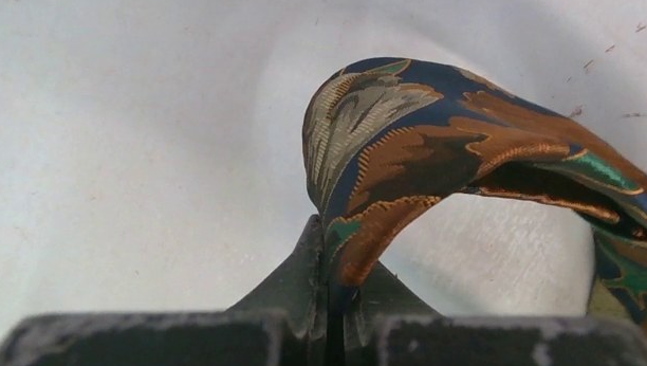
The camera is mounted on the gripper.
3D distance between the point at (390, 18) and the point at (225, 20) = 61 mm
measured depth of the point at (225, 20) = 164 mm
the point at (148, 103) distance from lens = 170 mm
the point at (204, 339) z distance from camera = 34 mm
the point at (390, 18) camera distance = 171 mm
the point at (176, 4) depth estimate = 161 mm
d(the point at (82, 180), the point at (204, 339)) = 164 mm
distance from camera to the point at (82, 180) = 176 mm
